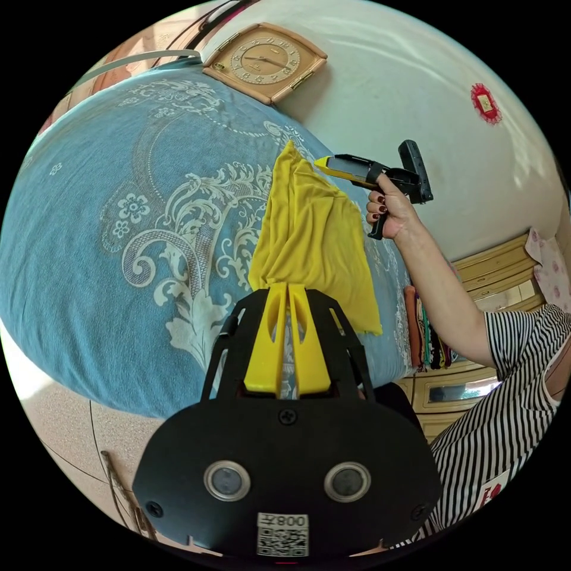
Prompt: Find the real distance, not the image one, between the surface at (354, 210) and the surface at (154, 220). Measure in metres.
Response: 0.647 m.

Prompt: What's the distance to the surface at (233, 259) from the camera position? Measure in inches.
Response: 9.5 in.

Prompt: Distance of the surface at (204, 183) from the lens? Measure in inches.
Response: 9.3 in.

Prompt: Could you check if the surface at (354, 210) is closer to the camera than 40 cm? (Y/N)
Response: N.

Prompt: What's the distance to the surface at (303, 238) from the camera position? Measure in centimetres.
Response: 31.0 cm.

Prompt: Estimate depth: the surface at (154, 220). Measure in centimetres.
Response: 17.1 cm.

